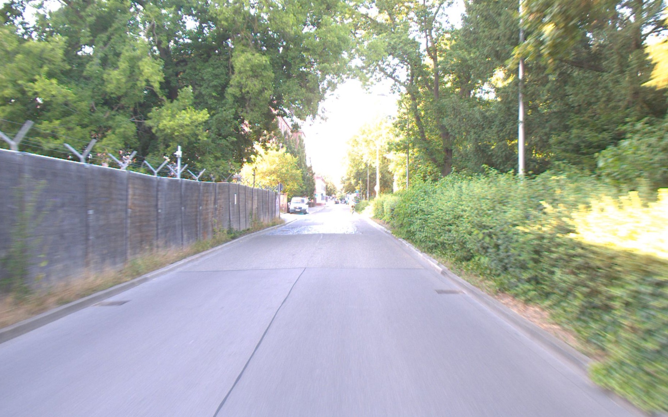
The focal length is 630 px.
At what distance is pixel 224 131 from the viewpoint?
2524 centimetres

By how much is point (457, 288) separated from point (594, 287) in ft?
15.6

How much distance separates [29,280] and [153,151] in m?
18.0

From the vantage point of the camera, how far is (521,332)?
7.52 meters

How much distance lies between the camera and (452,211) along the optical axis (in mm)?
14406

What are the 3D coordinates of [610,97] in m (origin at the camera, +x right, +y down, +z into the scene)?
(6.71, -2.57, 14.97)

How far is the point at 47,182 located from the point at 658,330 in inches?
343

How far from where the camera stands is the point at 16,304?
870 cm

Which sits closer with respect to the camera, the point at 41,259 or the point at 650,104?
the point at 41,259

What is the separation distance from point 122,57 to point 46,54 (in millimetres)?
2761

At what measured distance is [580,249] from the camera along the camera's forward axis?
22.2 ft

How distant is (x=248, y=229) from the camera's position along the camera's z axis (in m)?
31.0

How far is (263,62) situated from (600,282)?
18.4m

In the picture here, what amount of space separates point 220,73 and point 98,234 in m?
14.6

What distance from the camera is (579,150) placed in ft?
47.6

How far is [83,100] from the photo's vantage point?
70.4ft

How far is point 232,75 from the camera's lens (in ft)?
87.0

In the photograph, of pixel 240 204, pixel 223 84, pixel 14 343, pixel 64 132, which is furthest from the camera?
pixel 240 204

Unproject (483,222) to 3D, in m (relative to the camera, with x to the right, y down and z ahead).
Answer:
(2.72, 0.25, 11.28)

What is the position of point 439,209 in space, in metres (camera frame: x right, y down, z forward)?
(2.82, 0.03, 16.59)

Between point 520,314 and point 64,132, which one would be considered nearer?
point 520,314

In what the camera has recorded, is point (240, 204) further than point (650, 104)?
Yes

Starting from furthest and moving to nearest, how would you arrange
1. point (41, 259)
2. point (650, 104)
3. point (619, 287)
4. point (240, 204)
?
point (240, 204) → point (650, 104) → point (41, 259) → point (619, 287)
